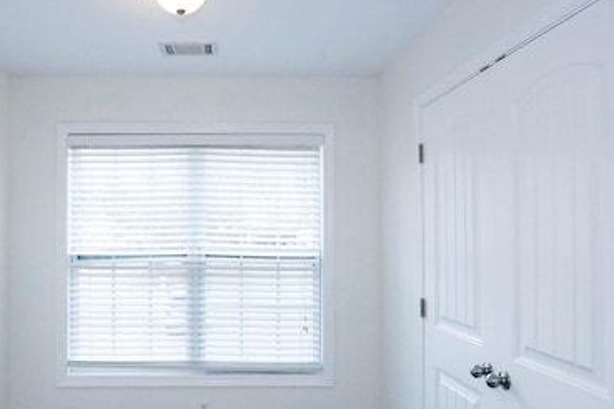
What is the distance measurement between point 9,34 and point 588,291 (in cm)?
270

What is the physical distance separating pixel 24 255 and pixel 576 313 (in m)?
2.86

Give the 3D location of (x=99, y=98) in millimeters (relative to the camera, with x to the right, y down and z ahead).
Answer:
(-1377, -697, 2727)

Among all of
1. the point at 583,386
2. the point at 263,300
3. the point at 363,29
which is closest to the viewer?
the point at 583,386

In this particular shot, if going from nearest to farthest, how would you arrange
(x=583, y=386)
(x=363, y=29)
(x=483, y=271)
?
(x=583, y=386) → (x=483, y=271) → (x=363, y=29)

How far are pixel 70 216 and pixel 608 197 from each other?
8.87ft

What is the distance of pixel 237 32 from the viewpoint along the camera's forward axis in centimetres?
229

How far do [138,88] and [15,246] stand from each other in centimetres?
131

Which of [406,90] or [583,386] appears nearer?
[583,386]

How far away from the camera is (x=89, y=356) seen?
8.63ft

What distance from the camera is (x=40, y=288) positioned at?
2.58 metres

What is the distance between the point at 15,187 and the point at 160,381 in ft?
5.21

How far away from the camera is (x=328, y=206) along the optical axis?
2.96m

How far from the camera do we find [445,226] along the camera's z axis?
2.25 m

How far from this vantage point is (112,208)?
8.95ft

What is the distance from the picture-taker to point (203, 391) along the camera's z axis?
107 inches

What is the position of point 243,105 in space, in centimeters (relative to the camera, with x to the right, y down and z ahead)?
(-44, -65, 290)

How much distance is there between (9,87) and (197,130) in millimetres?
1266

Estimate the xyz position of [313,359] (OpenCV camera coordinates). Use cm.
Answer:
(2, 103, 290)

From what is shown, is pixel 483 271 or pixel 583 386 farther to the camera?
pixel 483 271

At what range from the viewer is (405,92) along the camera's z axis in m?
2.69

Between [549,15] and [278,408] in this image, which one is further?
[278,408]

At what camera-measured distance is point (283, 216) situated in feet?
9.64
